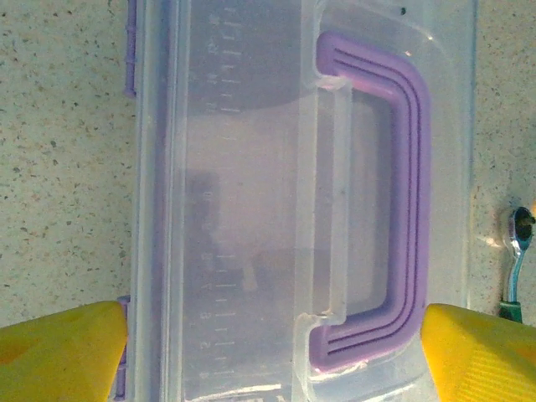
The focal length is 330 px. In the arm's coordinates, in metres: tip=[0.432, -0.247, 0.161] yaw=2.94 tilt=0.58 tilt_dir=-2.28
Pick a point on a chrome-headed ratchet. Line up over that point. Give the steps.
Chrome-headed ratchet: at (517, 260)
Going straight down, the gripper lands at: (211, 254)
Error right in the picture ~ 0.286 m
Error up in the picture ~ -0.017 m
Picture right, in the arm's axes = (cos(yaw), sin(yaw)) = (cos(2.94), sin(2.94)) = (-0.980, 0.200)
Picture up, in the arm's axes = (-sin(yaw), cos(yaw)) = (-0.200, -0.980)
Move = error right * picture right + error up * picture up = 0.286 * (-0.980, 0.200) + (-0.017) * (-0.200, -0.980) = (-0.277, 0.074) m
New position = tip + move = (0.432, -0.247) + (-0.277, 0.074) = (0.155, -0.173) m
Distance to move = sqrt((-0.277)**2 + 0.074**2) = 0.287 m
Lined up already (within 0.02 m)? 0.287 >= 0.02, so no
